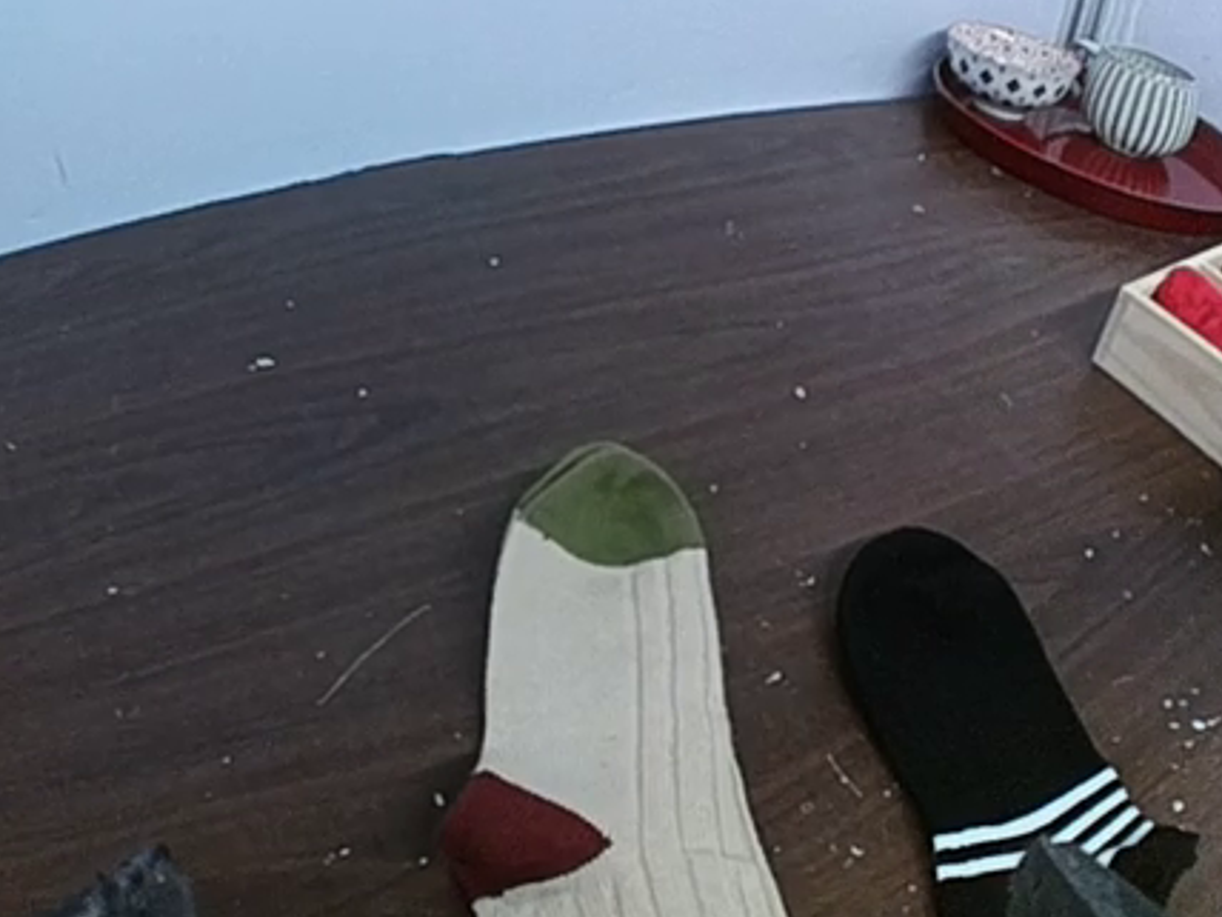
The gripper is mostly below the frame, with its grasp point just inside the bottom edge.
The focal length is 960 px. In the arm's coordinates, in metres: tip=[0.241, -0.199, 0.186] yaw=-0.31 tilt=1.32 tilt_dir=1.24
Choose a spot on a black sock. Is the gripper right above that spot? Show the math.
Black sock: pixel (980, 735)
Spot straight below the gripper: below the picture
Error right in the picture: about 0.138 m
Error up in the picture: about 0.125 m
Picture right, in the arm's axes = (cos(yaw), sin(yaw)) = (cos(-0.31), sin(-0.31)) = (0.952, -0.305)
Picture up, in the arm's axes = (-sin(yaw), cos(yaw)) = (0.305, 0.952)
Move = error right * picture right + error up * picture up = 0.138 * (0.952, -0.305) + 0.125 * (0.305, 0.952) = (0.170, 0.077) m
Goal = tip + move = (0.241, -0.199) + (0.170, 0.077) = (0.411, -0.122) m
Distance to move = sqrt(0.170^2 + 0.077^2) = 0.187 m
Lined up (within 0.02 m)? 0.187 >= 0.02, so no
